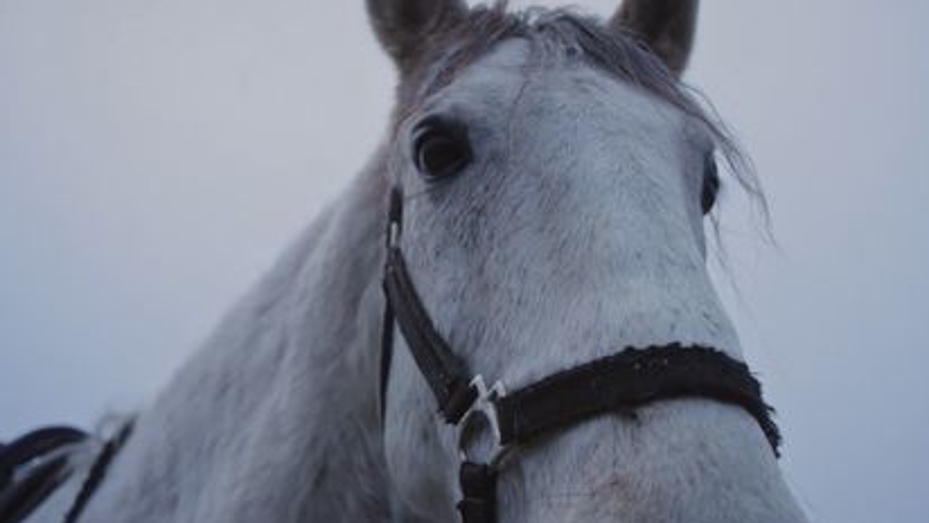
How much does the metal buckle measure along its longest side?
6.2 cm.
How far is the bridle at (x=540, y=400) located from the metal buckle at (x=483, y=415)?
8.6 cm.
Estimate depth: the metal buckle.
58.2 cm.
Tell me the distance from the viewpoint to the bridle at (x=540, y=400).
50.9 cm.
